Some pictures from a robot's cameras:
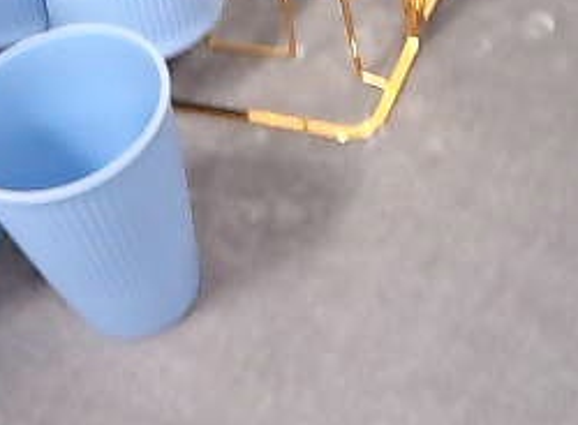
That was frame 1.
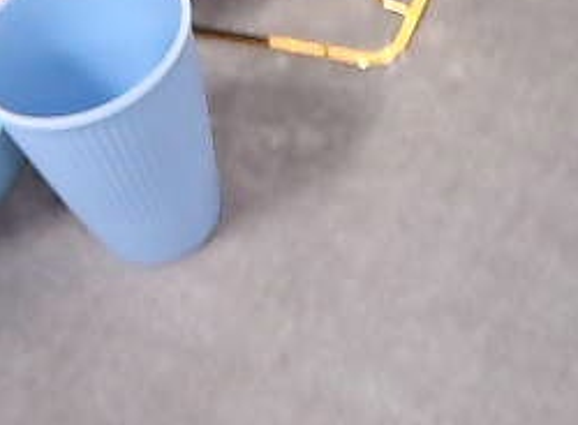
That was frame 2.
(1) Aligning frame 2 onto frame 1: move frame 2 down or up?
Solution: Down.
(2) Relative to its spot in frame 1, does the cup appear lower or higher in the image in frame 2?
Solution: Higher.
